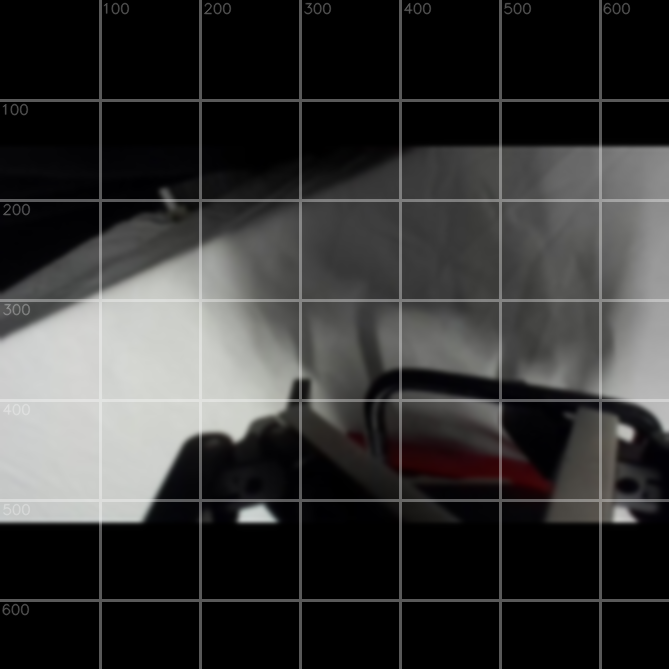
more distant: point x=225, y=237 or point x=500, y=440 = point x=500, y=440
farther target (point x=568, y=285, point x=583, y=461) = point x=568, y=285
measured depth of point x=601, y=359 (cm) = 15
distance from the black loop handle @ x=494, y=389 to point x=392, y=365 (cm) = 5
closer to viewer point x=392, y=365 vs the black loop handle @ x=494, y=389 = black loop handle @ x=494, y=389
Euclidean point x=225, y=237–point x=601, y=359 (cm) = 16
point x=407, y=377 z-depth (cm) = 14
